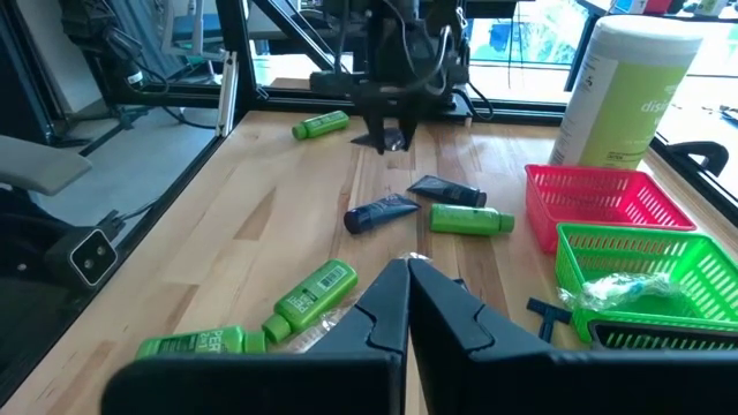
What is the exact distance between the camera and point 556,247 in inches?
16.09

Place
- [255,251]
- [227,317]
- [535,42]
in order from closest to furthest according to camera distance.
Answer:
[227,317]
[255,251]
[535,42]

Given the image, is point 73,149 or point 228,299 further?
point 73,149

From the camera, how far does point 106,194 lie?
69.79 inches

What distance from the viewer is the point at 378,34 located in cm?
37.0

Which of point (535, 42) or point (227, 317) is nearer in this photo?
point (227, 317)

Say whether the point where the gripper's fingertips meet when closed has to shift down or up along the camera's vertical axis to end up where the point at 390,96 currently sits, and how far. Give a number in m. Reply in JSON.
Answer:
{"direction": "up", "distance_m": 0.133}

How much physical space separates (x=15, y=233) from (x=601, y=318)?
1.756 ft

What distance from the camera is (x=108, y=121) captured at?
2386 millimetres

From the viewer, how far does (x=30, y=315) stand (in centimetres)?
33.6

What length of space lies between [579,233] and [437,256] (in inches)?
5.76

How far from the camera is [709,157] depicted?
569mm

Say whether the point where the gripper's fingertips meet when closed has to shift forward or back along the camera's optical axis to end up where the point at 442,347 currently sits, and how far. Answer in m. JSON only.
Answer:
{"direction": "back", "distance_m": 0.040}

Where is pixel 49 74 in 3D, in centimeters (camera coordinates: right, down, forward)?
(-192.8, -77.9, 217.5)

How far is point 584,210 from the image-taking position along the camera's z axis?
485mm

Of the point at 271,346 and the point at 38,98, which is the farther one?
the point at 38,98

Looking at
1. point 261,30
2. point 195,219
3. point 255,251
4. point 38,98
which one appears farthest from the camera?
point 38,98

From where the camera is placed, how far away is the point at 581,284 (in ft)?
1.032

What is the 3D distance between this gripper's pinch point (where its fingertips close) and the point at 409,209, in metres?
0.363

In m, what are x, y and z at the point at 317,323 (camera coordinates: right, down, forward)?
(-0.052, 0.103, 0.330)

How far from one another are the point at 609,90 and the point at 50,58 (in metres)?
2.890

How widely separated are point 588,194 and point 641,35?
7.40 inches

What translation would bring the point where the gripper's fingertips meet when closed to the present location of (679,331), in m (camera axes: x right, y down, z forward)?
(0.223, 0.078, 0.176)

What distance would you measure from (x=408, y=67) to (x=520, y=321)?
0.874 ft

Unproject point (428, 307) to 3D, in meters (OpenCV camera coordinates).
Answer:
(0.011, 0.021, 0.078)

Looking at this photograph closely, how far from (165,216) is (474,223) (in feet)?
1.223

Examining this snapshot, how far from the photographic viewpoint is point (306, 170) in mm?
548
